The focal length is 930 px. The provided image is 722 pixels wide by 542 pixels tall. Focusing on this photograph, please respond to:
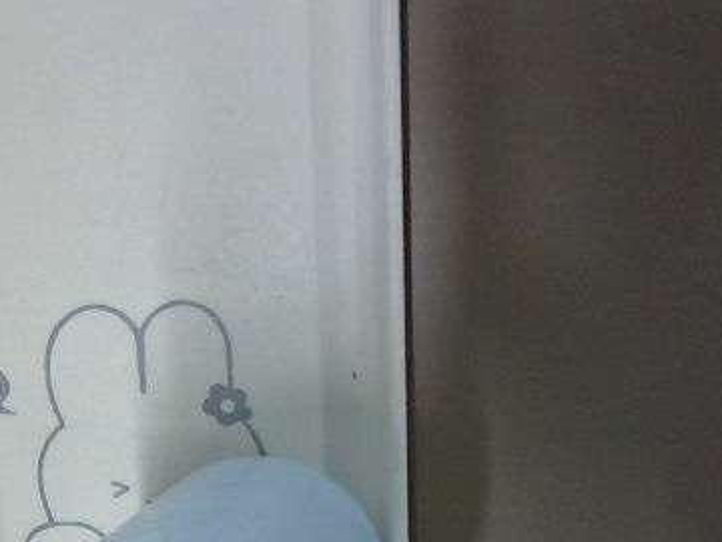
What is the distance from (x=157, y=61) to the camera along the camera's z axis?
0.202 m

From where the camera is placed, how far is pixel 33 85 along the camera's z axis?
203 mm

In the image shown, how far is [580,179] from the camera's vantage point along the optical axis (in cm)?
20.4

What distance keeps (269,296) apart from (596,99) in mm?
82

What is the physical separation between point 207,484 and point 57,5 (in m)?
0.104

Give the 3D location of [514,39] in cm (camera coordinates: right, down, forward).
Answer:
(3.3, -4.9, 20.1)

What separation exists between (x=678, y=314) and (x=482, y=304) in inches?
1.74

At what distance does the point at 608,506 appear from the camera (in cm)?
21.2

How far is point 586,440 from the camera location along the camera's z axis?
0.211 metres

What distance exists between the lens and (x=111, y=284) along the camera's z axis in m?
0.207

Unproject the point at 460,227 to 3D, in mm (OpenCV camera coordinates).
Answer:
(22, -9, 206)

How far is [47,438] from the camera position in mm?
212

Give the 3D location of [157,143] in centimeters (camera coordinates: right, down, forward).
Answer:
(-4.3, -2.7, 20.4)

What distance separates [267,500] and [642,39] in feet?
0.405

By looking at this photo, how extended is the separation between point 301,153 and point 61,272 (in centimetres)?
5.9

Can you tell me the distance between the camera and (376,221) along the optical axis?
203mm

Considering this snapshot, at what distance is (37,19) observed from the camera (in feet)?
0.661

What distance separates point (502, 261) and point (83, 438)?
0.103 meters
